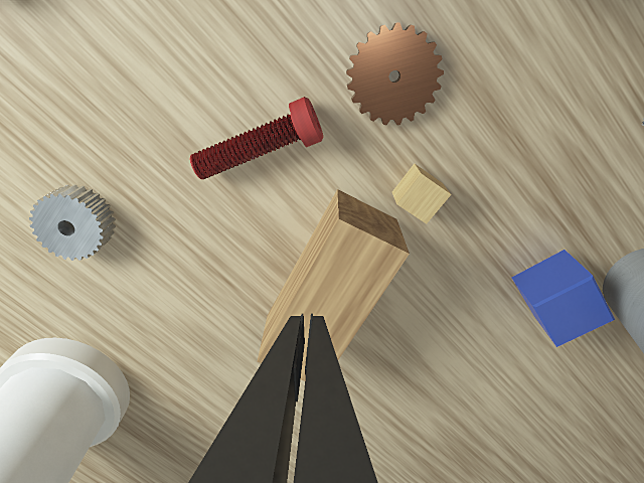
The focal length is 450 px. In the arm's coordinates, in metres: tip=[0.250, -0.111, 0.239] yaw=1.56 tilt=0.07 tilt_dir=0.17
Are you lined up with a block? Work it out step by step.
Block: pixel (339, 273)
Spot straight below the gripper: (318, 185)
Gap right in the image ≈ 0.011 m
Gap up in the image ≈ -0.033 m
Image right, in the arm's axes = (cos(yaw), sin(yaw)) = (cos(1.56), sin(1.56)) = (0.011, 1.000)
Image up, in the arm's axes = (-sin(yaw), cos(yaw)) = (-1.000, 0.011)
Move = gap right × image right + gap up × image up = 0.011 × (0.011, 1.000) + (-0.033) × (-1.000, 0.011) = (0.033, 0.011) m
New position = tip + move = (0.250, -0.111) + (0.033, 0.011) = (0.283, -0.100) m
Length of the move = √(0.033² + 0.011²) = 0.035 m
Lined up (within 0.02 m)? 0.035 ≥ 0.02, so no
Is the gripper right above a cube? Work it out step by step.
Cube: pixel (564, 298)
Spot straight below the gripper: (318, 185)
Gap right in the image ≈ 0.139 m
Gap up in the image ≈ -0.059 m
Image right, in the arm's axes = (cos(yaw), sin(yaw)) = (cos(1.56), sin(1.56)) = (0.011, 1.000)
Image up, in the arm's axes = (-sin(yaw), cos(yaw)) = (-1.000, 0.011)
Move = gap right × image right + gap up × image up = 0.139 × (0.011, 1.000) + (-0.059) × (-1.000, 0.011) = (0.061, 0.138) m
New position = tip + move = (0.250, -0.111) + (0.061, 0.138) = (0.311, 0.027) m
Length of the move = √(0.061² + 0.138²) = 0.151 m
Lined up (within 0.02 m)? 0.151 ≥ 0.02, so no
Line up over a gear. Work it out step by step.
Gear: pixel (386, 59)
Spot straight below the gripper: (318, 185)
Gap right in the image ≈ 0.038 m
Gap up in the image ≈ 0.069 m
Image right, in the arm's axes = (cos(yaw), sin(yaw)) = (cos(1.56), sin(1.56)) = (0.011, 1.000)
Image up, in the arm's axes = (-sin(yaw), cos(yaw)) = (-1.000, 0.011)
Move = gap right × image right + gap up × image up = 0.038 × (0.011, 1.000) + 0.069 × (-1.000, 0.011) = (-0.069, 0.039) m
New position = tip + move = (0.250, -0.111) + (-0.069, 0.039) = (0.181, -0.072) m
Length of the move = √((-0.069)² + 0.039²) = 0.079 m
Already lined up (within 0.02 m)? 0.079 ≥ 0.02, so no
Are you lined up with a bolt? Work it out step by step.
Bolt: pixel (260, 141)
Spot straight below the gripper: (318, 185)
Gap right in the image ≈ -0.029 m
Gap up in the image ≈ 0.032 m
Image right, in the arm's axes = (cos(yaw), sin(yaw)) = (cos(1.56), sin(1.56)) = (0.011, 1.000)
Image up, in the arm's axes = (-sin(yaw), cos(yaw)) = (-1.000, 0.011)
Move = gap right × image right + gap up × image up = -0.029 × (0.011, 1.000) + 0.032 × (-1.000, 0.011) = (-0.032, -0.029) m
New position = tip + move = (0.250, -0.111) + (-0.032, -0.029) = (0.218, -0.140) m
Length of the move = √((-0.032)² + (-0.029)²) = 0.043 m
Lined up (within 0.02 m)? 0.043 ≥ 0.02, so no
